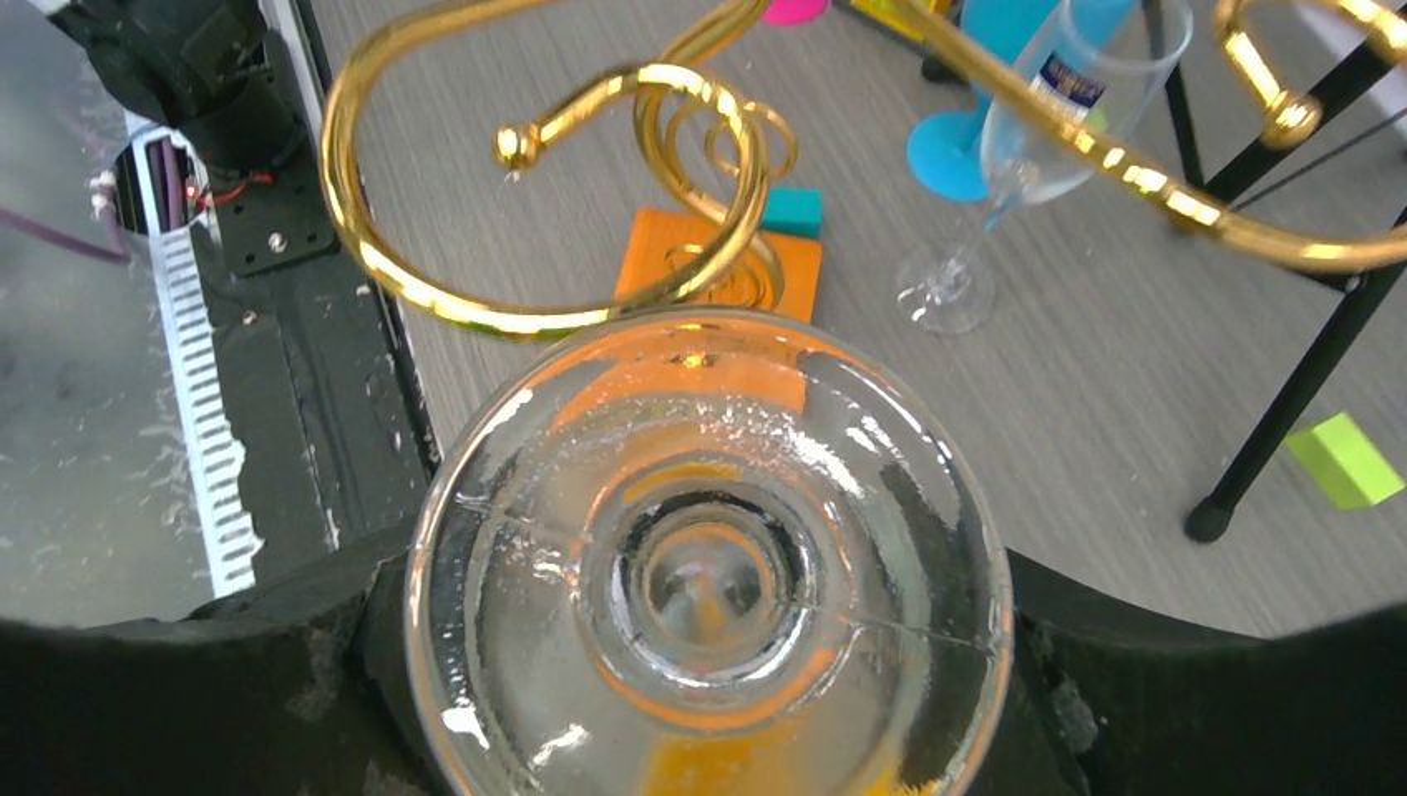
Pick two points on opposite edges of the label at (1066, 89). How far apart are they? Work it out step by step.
True span ≈ 2.4 cm
Edges: (1039, 73), (1093, 106)
Apparent span = √((1093 − 1039)² + (106 − 73)²) = 63 px
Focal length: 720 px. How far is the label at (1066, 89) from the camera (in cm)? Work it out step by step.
Depth = focal length × true span ÷ apparent span = 720 × 2.4 ÷ 63 = 27.4 cm
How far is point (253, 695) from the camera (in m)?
0.060
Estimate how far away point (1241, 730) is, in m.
0.050
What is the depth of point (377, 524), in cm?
40.9
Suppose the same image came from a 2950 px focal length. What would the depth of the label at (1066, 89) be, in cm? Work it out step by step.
Depth = focal length × true span ÷ apparent span = 2950 × 2.4 ÷ 63 = 112.4 cm
